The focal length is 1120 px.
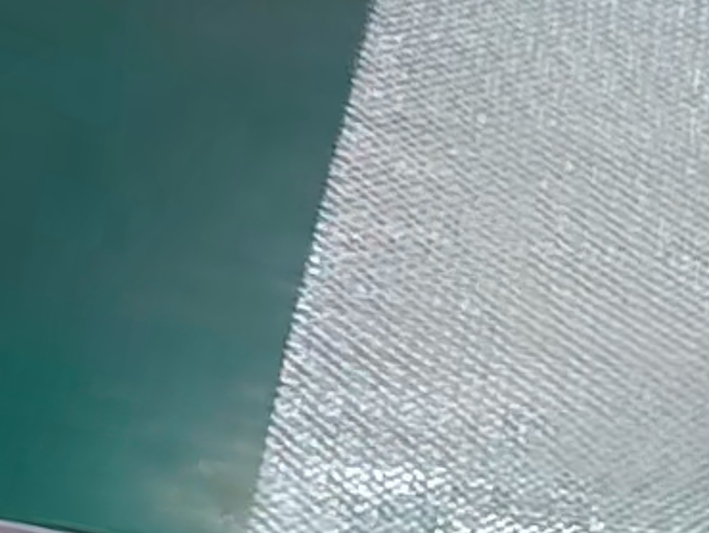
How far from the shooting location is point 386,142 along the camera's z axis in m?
0.479

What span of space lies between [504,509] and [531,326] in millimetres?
74

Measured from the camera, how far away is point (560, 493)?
0.398 m

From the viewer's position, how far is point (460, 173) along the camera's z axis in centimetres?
47.0

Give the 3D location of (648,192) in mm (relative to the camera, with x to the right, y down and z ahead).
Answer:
(122, -31, 456)

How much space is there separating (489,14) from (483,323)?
157mm

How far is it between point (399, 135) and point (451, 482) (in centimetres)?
15.5

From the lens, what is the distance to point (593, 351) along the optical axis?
1.382 feet

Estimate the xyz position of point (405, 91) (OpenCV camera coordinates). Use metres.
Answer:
(0.023, -0.076, 0.493)

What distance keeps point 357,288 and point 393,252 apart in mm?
22

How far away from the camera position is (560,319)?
43.1 centimetres

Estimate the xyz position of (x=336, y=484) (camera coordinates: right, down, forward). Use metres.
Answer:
(-0.006, 0.079, 0.410)

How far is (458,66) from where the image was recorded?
49.8 centimetres

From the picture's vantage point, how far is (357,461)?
16.28 inches

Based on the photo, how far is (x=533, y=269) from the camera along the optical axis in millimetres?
444

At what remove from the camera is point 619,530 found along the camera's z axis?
39.0cm
